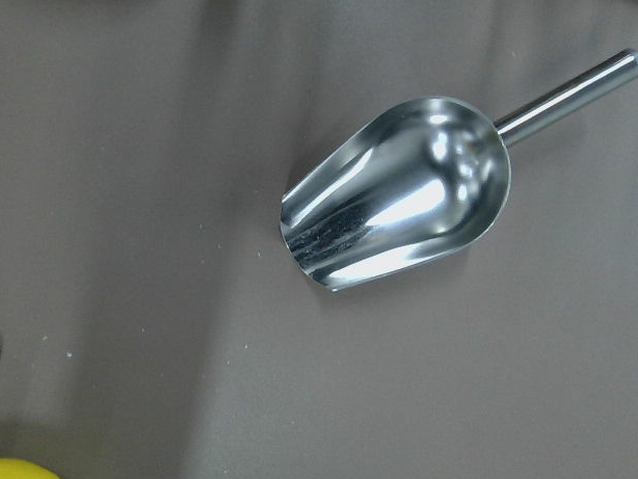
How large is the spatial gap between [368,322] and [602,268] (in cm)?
16.9

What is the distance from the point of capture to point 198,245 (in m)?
0.322

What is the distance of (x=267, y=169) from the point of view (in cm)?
32.4

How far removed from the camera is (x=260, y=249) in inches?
12.79

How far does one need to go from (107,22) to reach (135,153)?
8.8cm

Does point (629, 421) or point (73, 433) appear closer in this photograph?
point (73, 433)

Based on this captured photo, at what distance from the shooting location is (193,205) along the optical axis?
32.2 centimetres

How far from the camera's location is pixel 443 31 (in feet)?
1.080

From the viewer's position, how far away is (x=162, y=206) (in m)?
0.321

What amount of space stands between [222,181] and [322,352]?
13.5 centimetres

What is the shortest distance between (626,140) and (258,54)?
0.860ft

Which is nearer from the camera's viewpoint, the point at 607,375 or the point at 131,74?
the point at 131,74

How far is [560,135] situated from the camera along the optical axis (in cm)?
33.5

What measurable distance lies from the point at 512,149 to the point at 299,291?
0.177m

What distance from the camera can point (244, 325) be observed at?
1.066ft

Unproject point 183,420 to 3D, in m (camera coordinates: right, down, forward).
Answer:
(-0.091, 0.122, 0.323)

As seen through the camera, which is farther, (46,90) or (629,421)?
(629,421)

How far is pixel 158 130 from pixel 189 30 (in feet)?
0.229

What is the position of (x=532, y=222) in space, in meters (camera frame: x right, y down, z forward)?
(0.148, -0.012, 0.335)

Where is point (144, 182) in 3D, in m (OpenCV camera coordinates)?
(-0.116, -0.038, 0.320)

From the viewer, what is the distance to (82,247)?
31.8 centimetres
